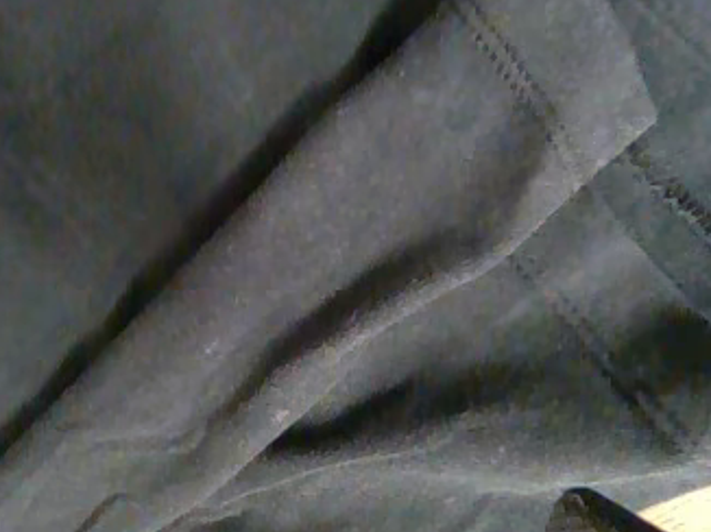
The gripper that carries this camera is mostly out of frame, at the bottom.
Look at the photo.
Give the horizontal offset in the image from the fingertips to the fabric at (x=273, y=212). (in centimeters)
Right: 0.3 centimetres.

How far must you still advance to be level with the fabric at (x=273, y=212), in centimeters?
9.5 centimetres.

